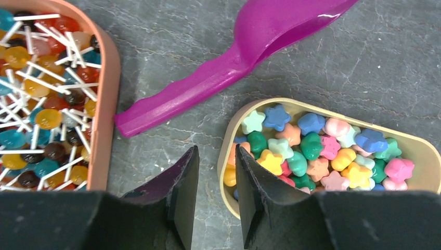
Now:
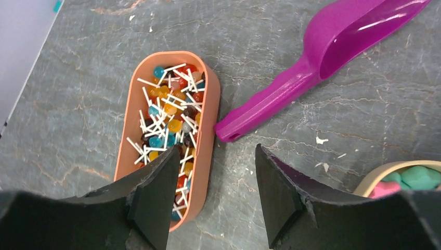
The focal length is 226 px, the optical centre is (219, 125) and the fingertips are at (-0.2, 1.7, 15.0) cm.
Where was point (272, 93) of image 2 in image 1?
[195, 86]
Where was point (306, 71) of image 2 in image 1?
[236, 67]
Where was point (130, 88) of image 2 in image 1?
out of view
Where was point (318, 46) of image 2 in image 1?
[254, 43]
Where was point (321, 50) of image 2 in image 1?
[258, 51]
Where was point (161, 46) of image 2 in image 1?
out of view
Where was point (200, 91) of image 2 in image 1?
[90, 66]
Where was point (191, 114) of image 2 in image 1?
[76, 100]
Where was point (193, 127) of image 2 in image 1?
[82, 121]
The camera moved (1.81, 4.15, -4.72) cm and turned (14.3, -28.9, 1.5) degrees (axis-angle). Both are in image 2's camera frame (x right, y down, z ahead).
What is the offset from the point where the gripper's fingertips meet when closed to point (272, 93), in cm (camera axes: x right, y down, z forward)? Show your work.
In image 1: (195, 86)
Lens distortion: small
With the camera's turn undone = (195, 86) rotated by (-14.3, 28.9, -1.5) degrees = (314, 142)
Parallax in y = 142 − 93 = 49 px
Pixels from centre = 142 − 125 = 17 px
Depth = (focal length × move down − pixels from centre × move ahead) / parallax = (226 × 4.15 − 17 × (-4.72)) / 49 = (937.9 − (-80.24)) / 49 = 1018.14 / 49 = 20.8 cm
Right of the camera = (x − centre x) × depth / focal length = (272 − 219) × 20.8 / 226 = 4.9 cm
Down from the camera = (y − centre y) × depth / focal length = (93 − 125) × 20.8 / 226 = -2.9 cm
From the fingertips = (right, down, depth) − fingertips = (4.9, -2.9, 20.8) − (-0.2, 1.7, 15.0) = (5.1, -4.6, 5.8) cm
Between the fingers? no
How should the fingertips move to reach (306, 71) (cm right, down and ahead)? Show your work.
In image 1: (236, 67)
Lens distortion: small
With the camera's turn undone = (236, 67) rotated by (-14.3, 28.9, -1.5) degrees = (363, 119)
Parallax in x = 363 − 306 = 57 px
Pixels from centre = 363 − 219 = 144 px
Depth = (focal length × move right − pixels from centre × move ahead) / parallax = (226 × 1.81 − 144 × (-4.72)) / 57 = (409.06 − (-679.68)) / 57 = 1088.74 / 57 = 19.1 cm
Right of the camera = (x − centre x) × depth / focal length = (306 − 219) × 19.1 / 226 = 7.4 cm
Down from the camera = (y − centre y) × depth / focal length = (71 − 125) × 19.1 / 226 = -4.6 cm
From the fingertips = (right, down, depth) − fingertips = (7.4, -4.6, 19.1) − (-0.2, 1.7, 15.0) = (7.6, -6.3, 4.1) cm
Between the fingers? no
